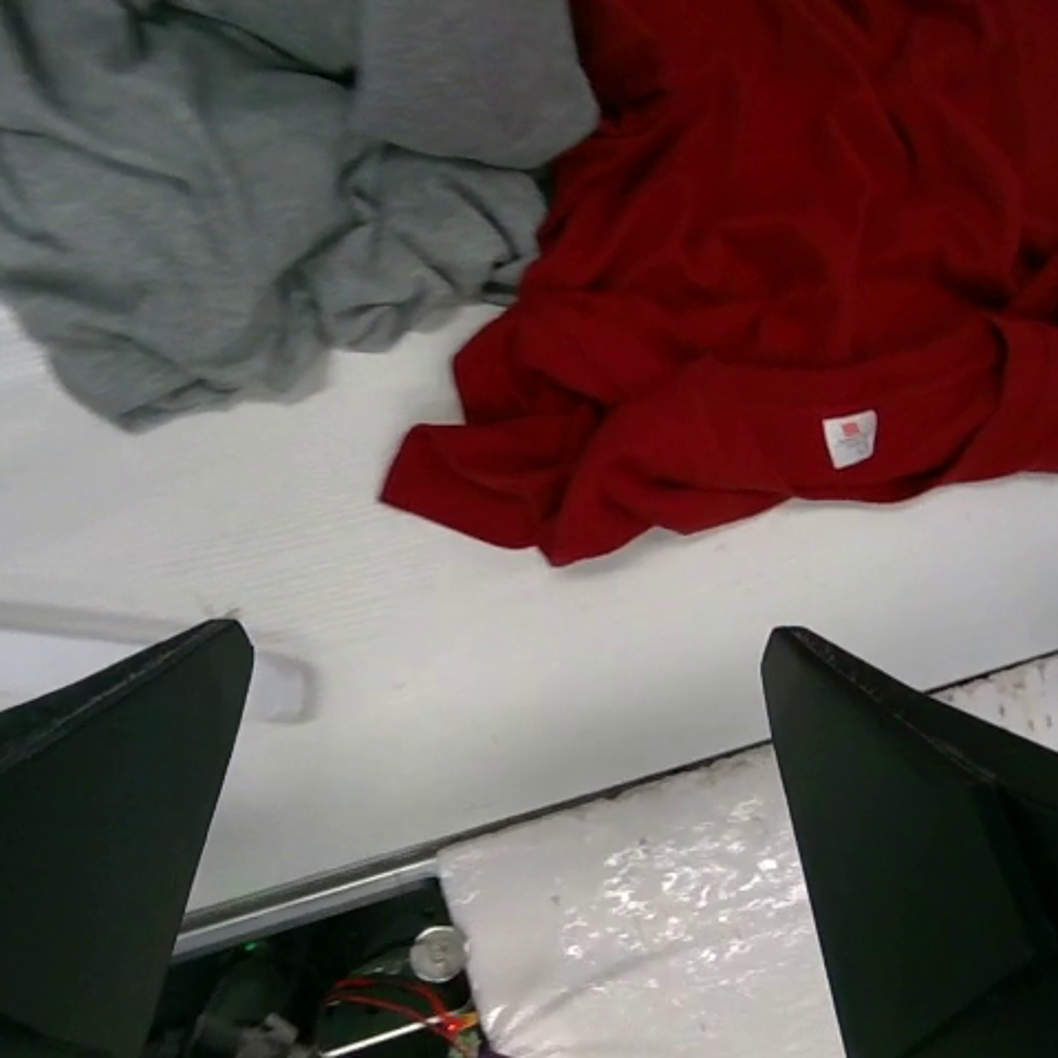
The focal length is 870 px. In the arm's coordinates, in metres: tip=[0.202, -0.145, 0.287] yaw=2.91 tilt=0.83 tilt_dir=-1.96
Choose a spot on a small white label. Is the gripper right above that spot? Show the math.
Small white label: pixel (854, 430)
Going straight down, the gripper lands at: (430, 540)
Gap right in the picture ≈ 0.201 m
Gap up in the picture ≈ 0.053 m
Picture right, in the arm's axes = (cos(yaw), sin(yaw)) = (cos(2.91), sin(2.91)) = (-0.973, 0.230)
Picture up, in the arm's axes = (-sin(yaw), cos(yaw)) = (-0.230, -0.973)
Move = gap right × picture right + gap up × picture up = 0.201 × (-0.973, 0.230) + 0.053 × (-0.230, -0.973) = (-0.208, -0.005) m
Goal = tip + move = (0.202, -0.145) + (-0.208, -0.005) = (-0.006, -0.150) m
Length of the move = √((-0.208)² + (-0.005)²) = 0.208 m
Lined up (within 0.02 m)? 0.208 ≥ 0.02, so no
